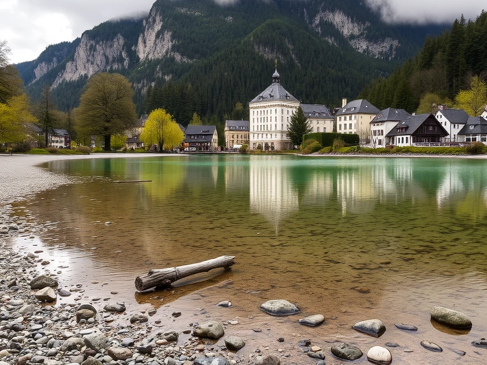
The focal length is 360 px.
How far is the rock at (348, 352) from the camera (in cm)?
417.2
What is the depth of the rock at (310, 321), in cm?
500.8
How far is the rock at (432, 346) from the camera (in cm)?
436.7
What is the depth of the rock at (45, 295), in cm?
564.5
